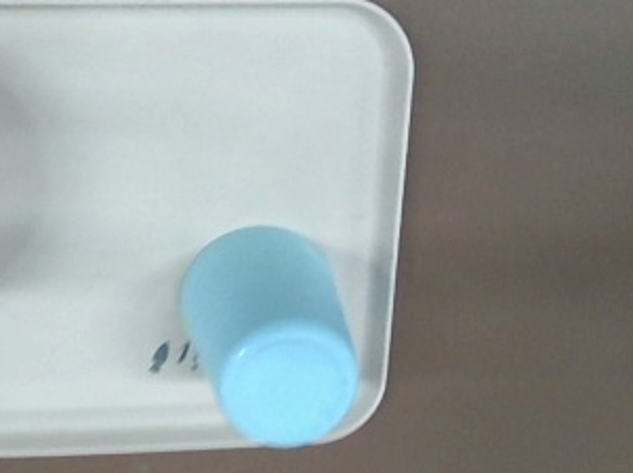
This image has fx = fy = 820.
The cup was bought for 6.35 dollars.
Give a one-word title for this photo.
Cup
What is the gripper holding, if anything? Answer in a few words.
Nothing that can be seen
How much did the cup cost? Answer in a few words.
6.35 dollars
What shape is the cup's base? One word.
Round
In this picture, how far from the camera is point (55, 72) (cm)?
33.6
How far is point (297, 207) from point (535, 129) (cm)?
11.7
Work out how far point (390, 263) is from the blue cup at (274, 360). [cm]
11.3
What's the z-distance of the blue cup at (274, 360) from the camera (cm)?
30.8
